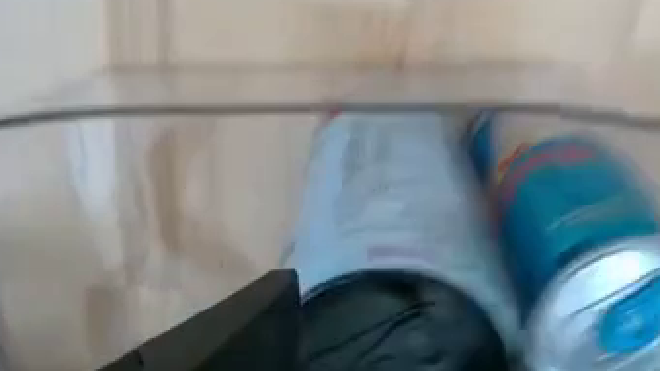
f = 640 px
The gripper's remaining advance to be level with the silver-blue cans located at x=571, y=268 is 2.0 inches.
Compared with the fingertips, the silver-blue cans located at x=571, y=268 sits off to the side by 1.0 inches right.
